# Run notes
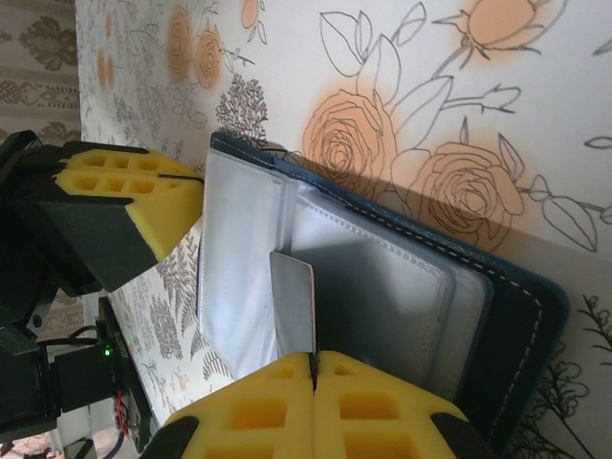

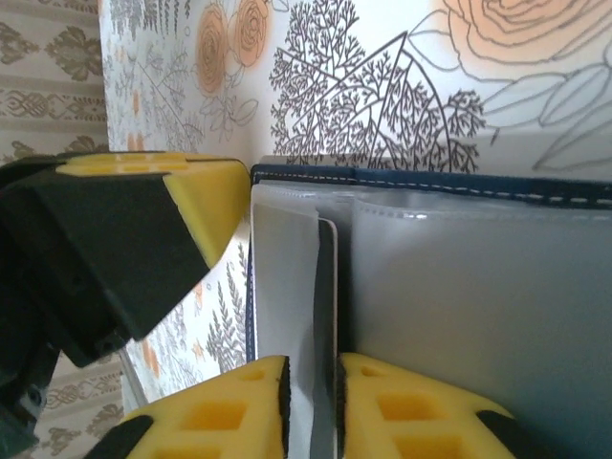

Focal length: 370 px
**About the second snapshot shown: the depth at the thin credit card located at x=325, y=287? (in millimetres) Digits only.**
92

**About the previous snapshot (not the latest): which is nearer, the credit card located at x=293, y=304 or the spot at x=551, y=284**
spot at x=551, y=284

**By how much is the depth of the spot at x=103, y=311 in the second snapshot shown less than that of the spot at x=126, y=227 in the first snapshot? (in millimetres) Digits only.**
39

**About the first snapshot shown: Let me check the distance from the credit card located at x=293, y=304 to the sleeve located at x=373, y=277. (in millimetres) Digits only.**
32

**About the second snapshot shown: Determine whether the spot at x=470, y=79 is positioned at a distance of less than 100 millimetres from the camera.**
Yes

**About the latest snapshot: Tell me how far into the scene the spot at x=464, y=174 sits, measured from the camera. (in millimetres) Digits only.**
75

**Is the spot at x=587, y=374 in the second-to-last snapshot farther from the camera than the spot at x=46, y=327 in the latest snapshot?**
No

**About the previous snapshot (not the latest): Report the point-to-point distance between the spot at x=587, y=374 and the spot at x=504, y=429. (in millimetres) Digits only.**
23

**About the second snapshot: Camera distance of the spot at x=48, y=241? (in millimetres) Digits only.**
108

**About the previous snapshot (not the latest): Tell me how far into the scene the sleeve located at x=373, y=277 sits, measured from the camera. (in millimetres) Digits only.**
101

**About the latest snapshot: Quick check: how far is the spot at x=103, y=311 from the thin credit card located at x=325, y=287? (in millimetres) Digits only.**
80

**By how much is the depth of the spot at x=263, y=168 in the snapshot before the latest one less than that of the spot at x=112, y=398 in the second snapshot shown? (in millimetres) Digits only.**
461

